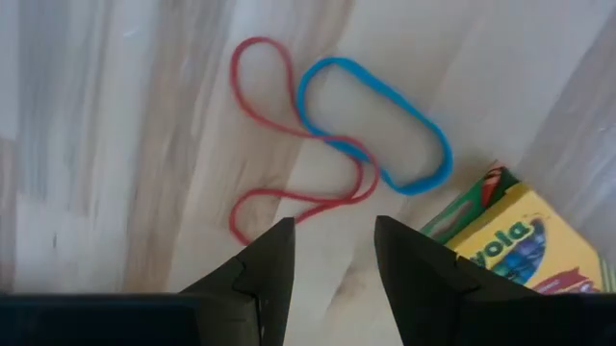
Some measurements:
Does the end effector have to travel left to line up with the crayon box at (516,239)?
No

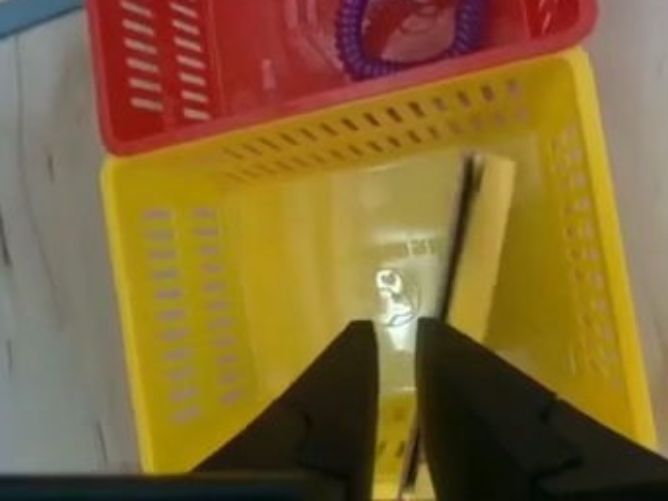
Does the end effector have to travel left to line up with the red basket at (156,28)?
Yes

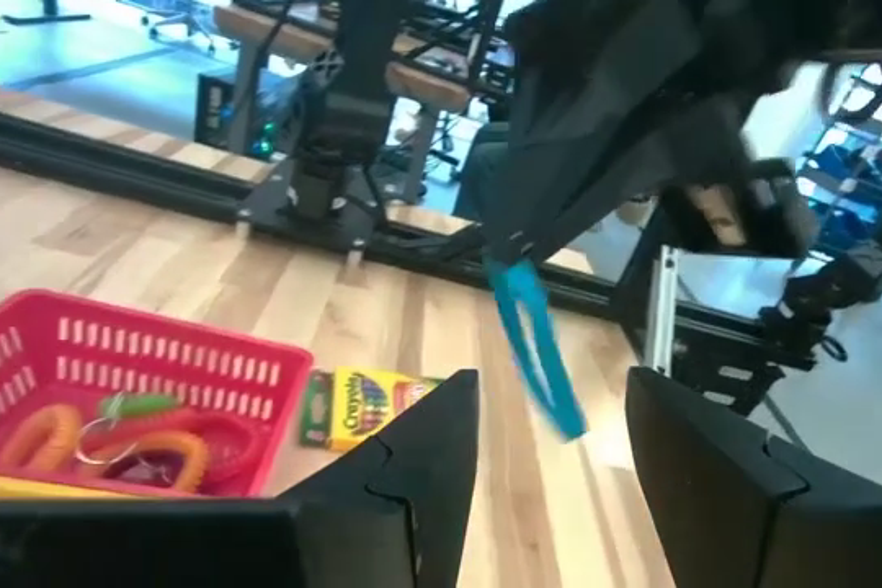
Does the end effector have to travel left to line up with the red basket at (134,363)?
Yes

